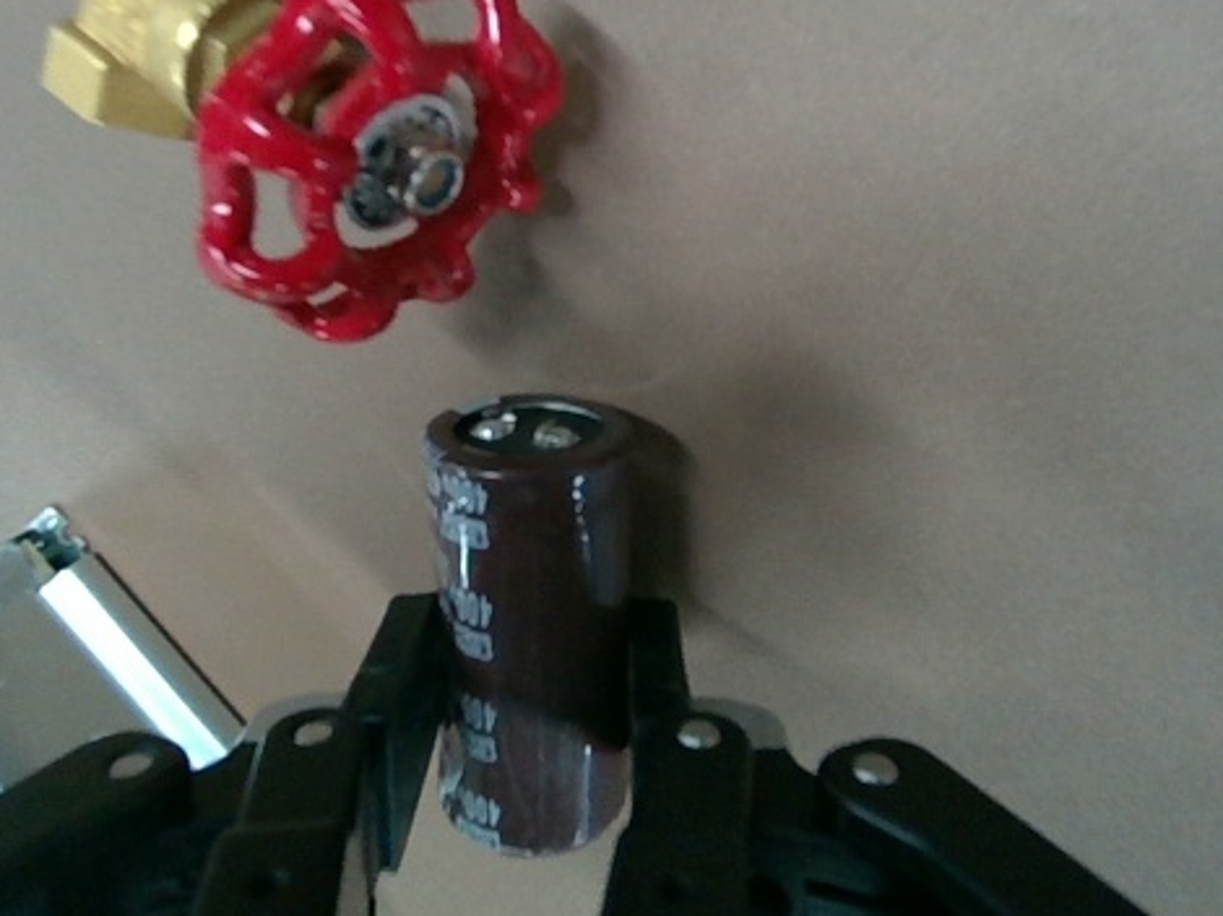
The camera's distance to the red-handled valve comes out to 0.120 metres.
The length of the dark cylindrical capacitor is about 0.066 metres.
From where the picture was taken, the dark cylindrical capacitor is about 0.133 metres away.
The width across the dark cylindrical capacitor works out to 0.025 metres.
